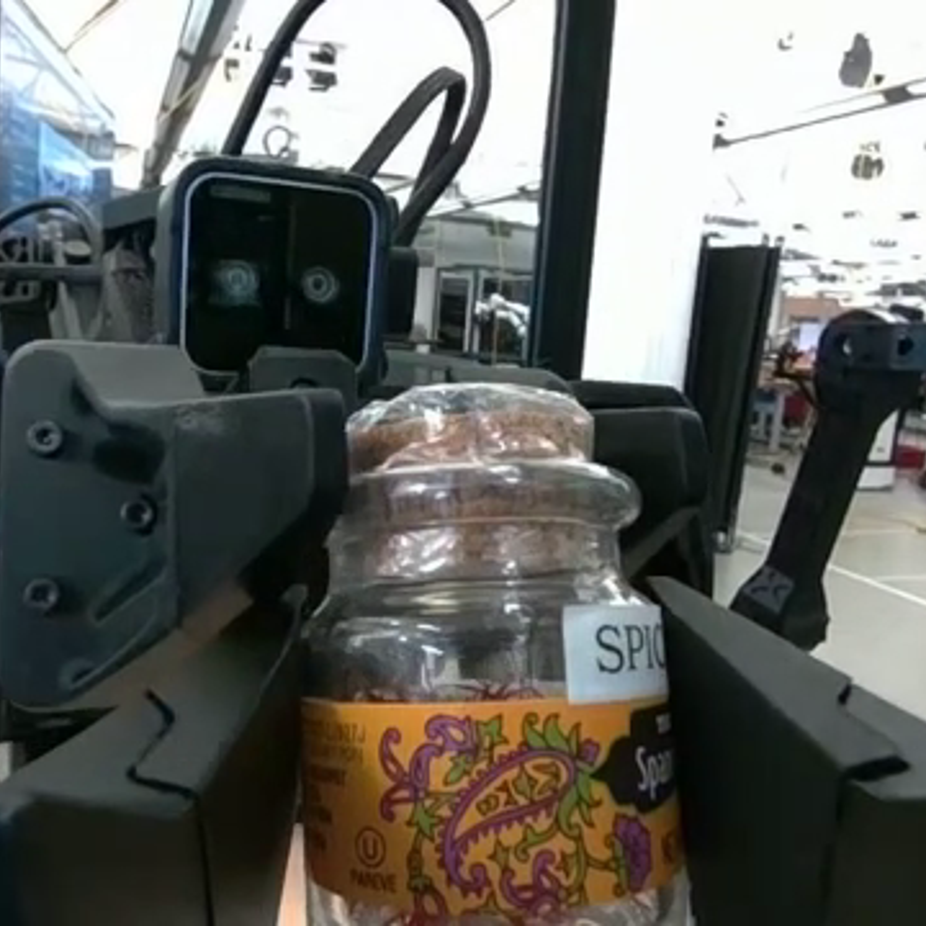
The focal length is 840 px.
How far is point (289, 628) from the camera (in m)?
0.091
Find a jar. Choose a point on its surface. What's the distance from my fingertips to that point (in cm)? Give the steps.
Where the fingertips would meet: pixel (467, 616), depth: about 11.0 cm
Jar: pixel (490, 744), depth: about 7.6 cm
Ahead = object depth - fingertip depth = 7.6 - 11.0 = -3.4 cm
Right of the fingertips: about -0.1 cm
Down from the fingertips: about 0.6 cm
Distance = sqrt(ahead^2 + right^2 + down^2) = sqrt((-3.4)^2 + (-0.1)^2 + 0.6^2) = 3.5 cm
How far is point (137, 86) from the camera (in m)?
3.851
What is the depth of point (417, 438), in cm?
8.9
